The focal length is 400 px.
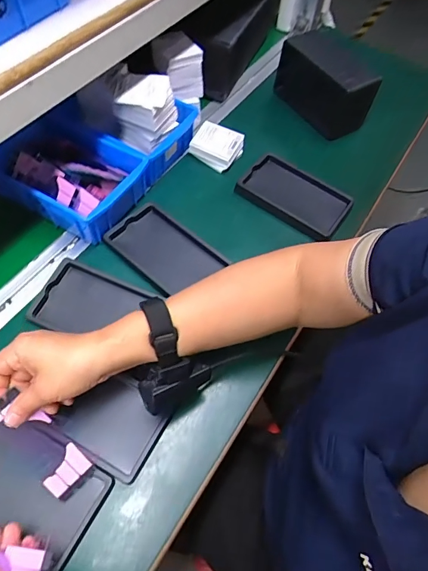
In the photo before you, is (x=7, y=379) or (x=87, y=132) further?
(x=87, y=132)

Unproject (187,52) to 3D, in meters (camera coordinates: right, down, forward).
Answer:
(-0.039, -0.342, 0.589)

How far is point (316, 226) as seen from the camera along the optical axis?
0.565m

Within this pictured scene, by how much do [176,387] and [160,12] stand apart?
45.5 cm

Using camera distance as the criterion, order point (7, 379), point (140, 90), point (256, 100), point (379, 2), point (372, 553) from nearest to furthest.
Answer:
point (372, 553) → point (7, 379) → point (140, 90) → point (256, 100) → point (379, 2)

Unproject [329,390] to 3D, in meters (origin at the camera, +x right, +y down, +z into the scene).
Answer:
(0.101, 0.091, 0.348)

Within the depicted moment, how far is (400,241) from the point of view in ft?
1.044

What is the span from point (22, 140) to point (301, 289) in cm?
41.2

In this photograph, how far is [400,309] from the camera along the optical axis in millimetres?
300

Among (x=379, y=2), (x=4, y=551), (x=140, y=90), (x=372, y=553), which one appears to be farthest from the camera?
(x=379, y=2)

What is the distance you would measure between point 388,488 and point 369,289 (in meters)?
0.153

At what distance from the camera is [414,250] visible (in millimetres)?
298

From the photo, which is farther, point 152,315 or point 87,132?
point 87,132

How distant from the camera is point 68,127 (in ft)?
1.868

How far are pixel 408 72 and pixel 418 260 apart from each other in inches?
25.14

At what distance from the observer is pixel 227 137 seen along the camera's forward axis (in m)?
0.632

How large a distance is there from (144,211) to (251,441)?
36.6cm

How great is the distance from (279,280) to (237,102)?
483 mm

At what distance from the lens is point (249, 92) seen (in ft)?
2.478

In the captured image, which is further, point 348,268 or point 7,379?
point 7,379

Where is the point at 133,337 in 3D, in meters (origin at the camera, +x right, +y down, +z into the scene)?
(-0.075, 0.048, 0.372)

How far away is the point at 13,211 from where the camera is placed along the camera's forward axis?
55.0 cm

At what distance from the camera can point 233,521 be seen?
521mm
